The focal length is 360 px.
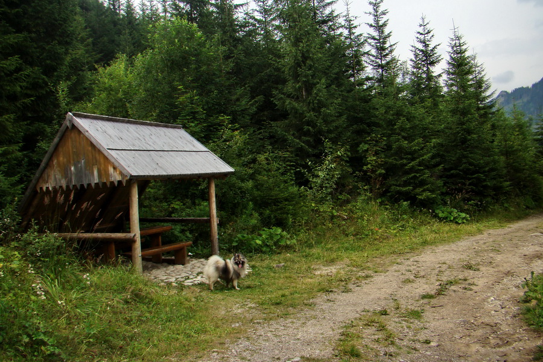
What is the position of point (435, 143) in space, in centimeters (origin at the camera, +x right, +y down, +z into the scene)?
(716, -165, 1556)

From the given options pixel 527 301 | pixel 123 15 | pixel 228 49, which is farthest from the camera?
pixel 123 15

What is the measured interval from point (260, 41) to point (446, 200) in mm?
13936

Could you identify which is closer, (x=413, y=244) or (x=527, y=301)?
(x=527, y=301)

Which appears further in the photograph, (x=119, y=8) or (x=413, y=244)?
(x=119, y=8)

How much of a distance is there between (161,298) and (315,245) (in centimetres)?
600

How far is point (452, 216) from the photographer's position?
14.5 metres

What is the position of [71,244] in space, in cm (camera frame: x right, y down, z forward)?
(-394, 124, 702)

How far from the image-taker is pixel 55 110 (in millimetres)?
12023

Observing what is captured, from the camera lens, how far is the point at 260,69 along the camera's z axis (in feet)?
66.4

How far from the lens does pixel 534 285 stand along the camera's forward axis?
5152 millimetres

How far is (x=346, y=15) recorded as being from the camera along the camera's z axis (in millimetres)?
21453

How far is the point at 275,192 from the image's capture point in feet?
39.0

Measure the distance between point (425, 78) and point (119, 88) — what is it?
19.3 meters

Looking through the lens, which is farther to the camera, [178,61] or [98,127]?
[178,61]

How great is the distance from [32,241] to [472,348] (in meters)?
6.33

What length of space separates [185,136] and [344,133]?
29.1ft

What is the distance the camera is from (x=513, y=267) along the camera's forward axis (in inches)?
282

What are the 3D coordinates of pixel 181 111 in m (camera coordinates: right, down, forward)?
(-3.56, -2.73, 14.08)

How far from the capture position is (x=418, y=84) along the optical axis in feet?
74.7

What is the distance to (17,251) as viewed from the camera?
530 centimetres

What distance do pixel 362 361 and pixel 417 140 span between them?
509 inches

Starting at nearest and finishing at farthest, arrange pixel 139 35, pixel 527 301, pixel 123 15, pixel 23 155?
pixel 527 301 → pixel 23 155 → pixel 139 35 → pixel 123 15
